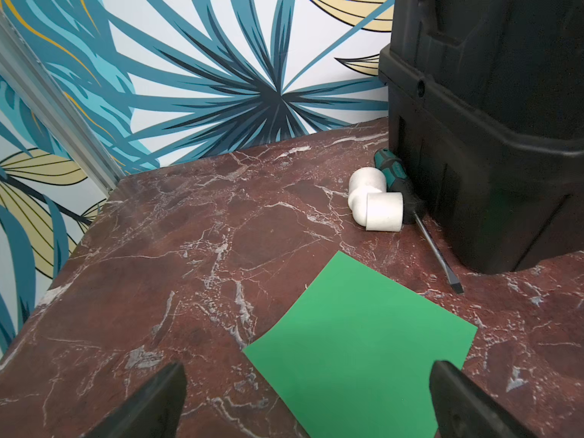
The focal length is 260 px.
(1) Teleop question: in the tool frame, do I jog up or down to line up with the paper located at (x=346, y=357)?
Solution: Down
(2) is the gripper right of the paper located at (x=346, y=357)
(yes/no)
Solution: No
